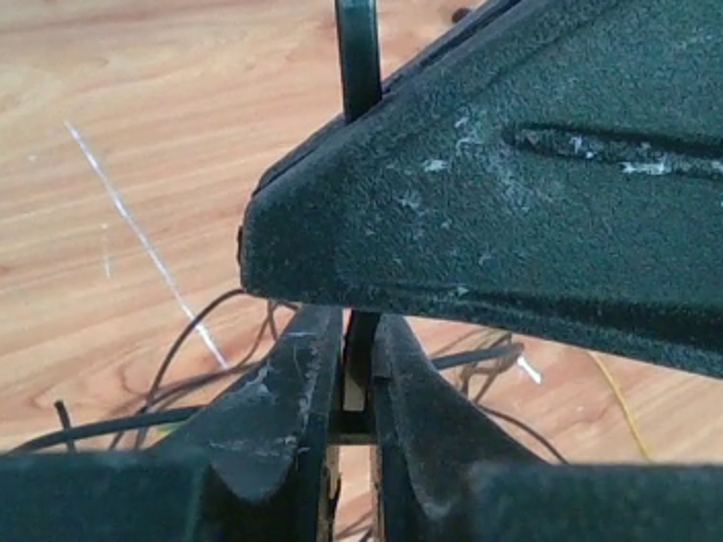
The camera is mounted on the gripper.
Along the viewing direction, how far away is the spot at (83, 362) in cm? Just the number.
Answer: 38.0
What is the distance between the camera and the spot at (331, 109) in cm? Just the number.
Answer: 50.8
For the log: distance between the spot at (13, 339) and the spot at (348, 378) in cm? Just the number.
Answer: 29.4
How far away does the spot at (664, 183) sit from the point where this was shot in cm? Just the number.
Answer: 9.2
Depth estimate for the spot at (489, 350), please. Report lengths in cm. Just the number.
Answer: 47.0
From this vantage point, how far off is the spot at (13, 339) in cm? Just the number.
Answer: 37.1
